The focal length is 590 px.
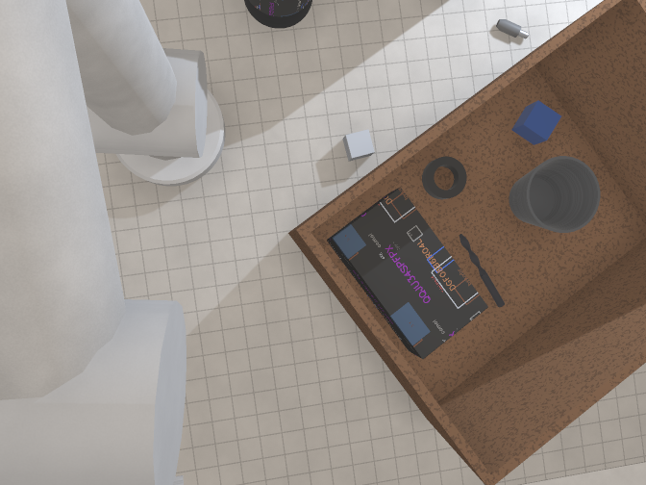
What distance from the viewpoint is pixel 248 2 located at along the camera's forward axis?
71.6 cm

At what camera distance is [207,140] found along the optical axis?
0.71 metres

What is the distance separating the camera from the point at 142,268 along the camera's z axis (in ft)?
2.41

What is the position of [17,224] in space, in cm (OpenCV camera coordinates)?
(-11.4, -0.7, 22.3)

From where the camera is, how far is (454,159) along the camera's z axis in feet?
2.46

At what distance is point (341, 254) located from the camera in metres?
0.68

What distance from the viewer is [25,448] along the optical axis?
252 millimetres

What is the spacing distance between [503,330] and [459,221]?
15.4 cm

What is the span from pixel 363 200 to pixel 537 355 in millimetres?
281

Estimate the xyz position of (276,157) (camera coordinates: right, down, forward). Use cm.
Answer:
(-5.9, -10.8, 75.0)

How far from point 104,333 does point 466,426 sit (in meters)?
0.50

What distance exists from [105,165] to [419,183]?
1.294 feet

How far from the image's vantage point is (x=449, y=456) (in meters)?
0.77

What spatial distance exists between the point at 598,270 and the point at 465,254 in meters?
0.18

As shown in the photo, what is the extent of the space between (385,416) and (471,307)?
197 millimetres

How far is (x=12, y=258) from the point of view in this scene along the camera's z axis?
8.91 inches

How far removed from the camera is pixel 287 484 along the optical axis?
75.3 centimetres

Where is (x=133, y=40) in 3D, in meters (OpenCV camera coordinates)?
(-0.120, -0.127, 0.375)
